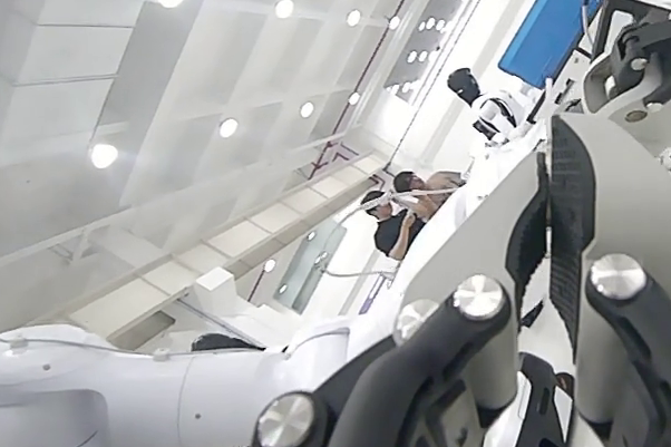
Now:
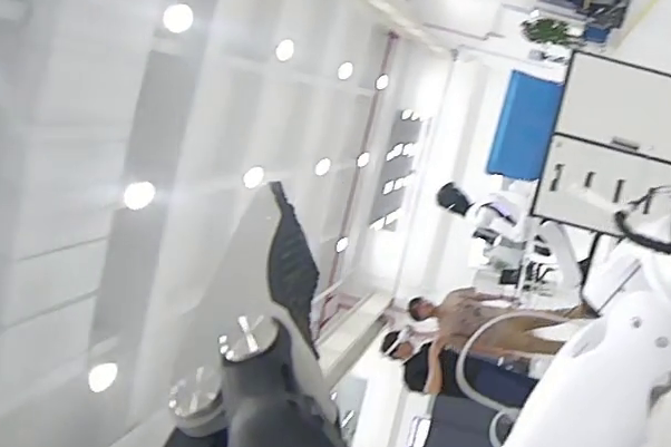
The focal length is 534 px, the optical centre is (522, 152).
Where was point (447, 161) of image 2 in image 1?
[475, 47]
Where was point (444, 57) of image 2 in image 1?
out of view
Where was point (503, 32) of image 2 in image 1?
out of view
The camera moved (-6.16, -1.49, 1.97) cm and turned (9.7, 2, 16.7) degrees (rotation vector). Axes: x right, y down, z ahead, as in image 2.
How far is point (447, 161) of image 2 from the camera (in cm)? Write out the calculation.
Same point in image 1: (475, 47)
Lens distortion: small
Without the rotation = (475, 47) rotated by (-9.7, -2, -16.7) degrees = (442, 158)
Disparity in x = 442 - 447 = -5 px, too small to triangulate
Depth by eye: about 631.3 cm
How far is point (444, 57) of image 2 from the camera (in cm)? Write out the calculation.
Same point in image 1: out of view, so can't triangulate
Depth by eye: about 633.4 cm
